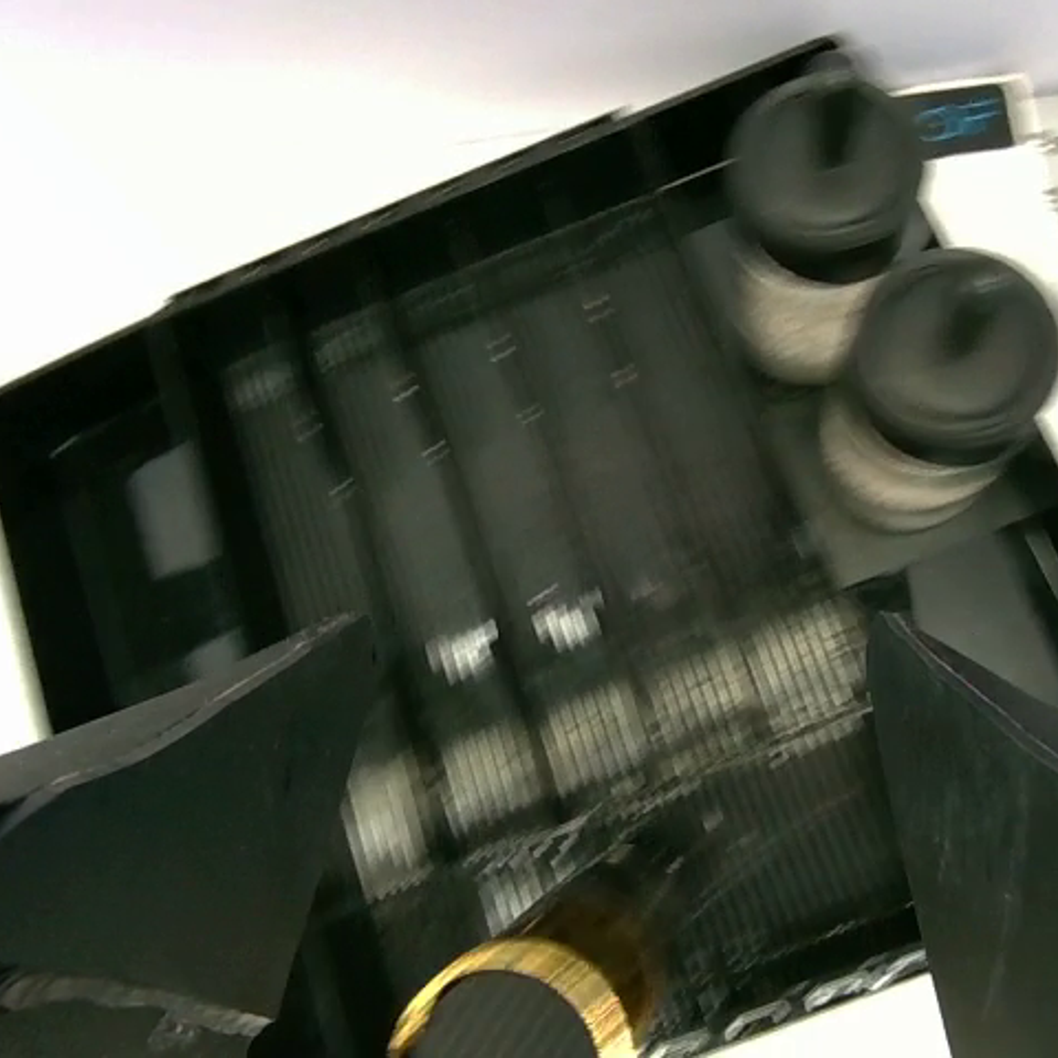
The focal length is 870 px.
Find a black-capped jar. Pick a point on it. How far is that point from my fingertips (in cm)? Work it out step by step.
Where the fingertips would meet: at (618, 638), depth: about 14.9 cm
Black-capped jar: at (942, 395), depth: about 24.4 cm
Ahead = object depth - fingertip depth = 24.4 - 14.9 = 9.5 cm
Right of the fingertips: about 8.7 cm
Down from the fingertips: about -5.8 cm
Straight-line distance = sqrt(ahead^2 + right^2 + down^2) = sqrt(9.5^2 + 8.7^2 + (-5.8)^2) = 14.1 cm
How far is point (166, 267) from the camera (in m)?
0.41
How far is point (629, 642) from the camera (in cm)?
34.3
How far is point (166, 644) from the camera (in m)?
0.37
